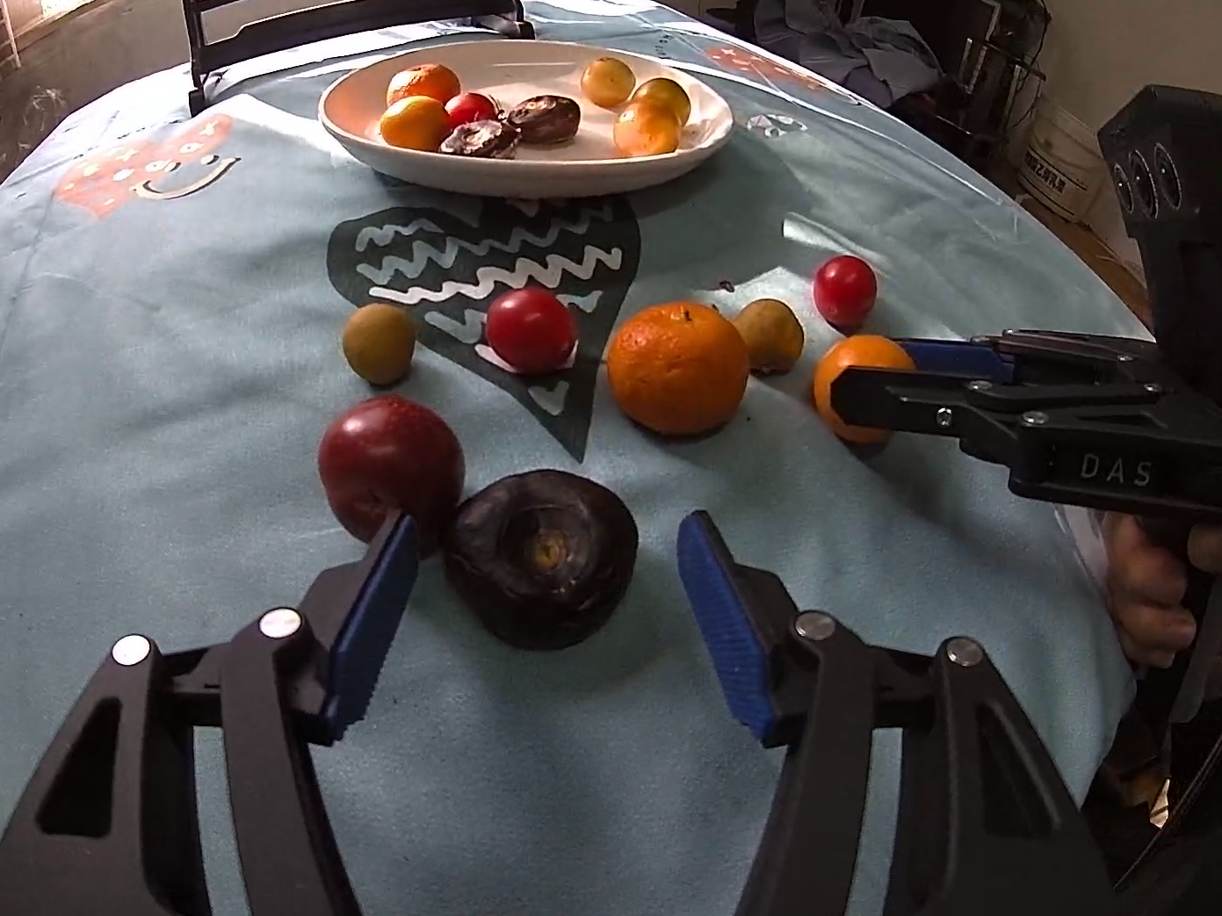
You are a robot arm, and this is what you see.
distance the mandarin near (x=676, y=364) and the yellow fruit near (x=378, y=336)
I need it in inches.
3.7 in
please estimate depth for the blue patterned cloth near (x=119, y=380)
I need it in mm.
171 mm
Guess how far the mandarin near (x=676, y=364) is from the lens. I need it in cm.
15.1 cm
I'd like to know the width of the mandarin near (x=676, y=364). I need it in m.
0.043 m
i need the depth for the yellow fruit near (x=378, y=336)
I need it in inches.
6.7 in
